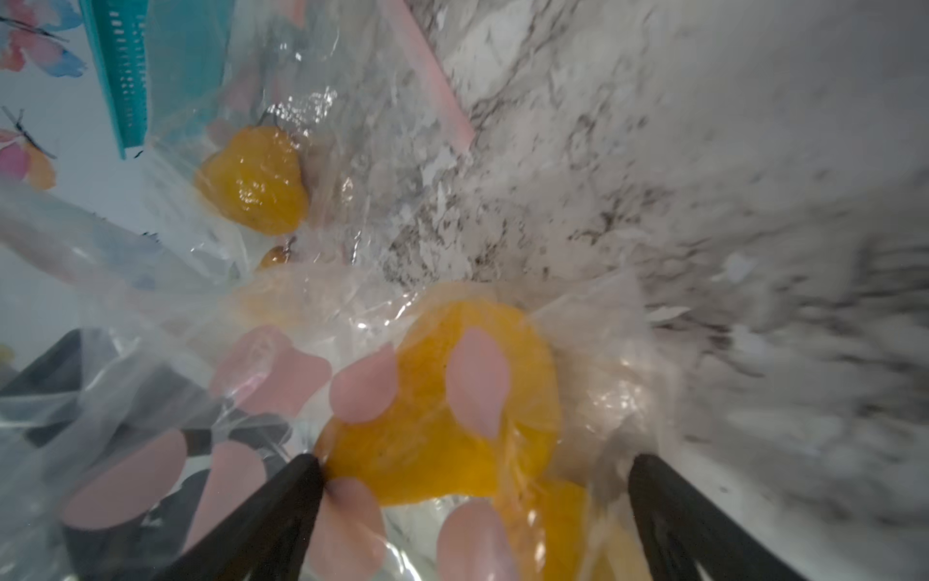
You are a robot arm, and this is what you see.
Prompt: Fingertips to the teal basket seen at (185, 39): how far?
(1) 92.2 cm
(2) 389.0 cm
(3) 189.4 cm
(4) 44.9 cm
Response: (4)

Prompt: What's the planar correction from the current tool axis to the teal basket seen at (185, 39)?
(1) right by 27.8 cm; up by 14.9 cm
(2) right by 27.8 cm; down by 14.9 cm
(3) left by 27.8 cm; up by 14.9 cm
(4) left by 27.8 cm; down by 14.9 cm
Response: (3)

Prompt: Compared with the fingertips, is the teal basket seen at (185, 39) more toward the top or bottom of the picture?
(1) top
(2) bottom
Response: (1)

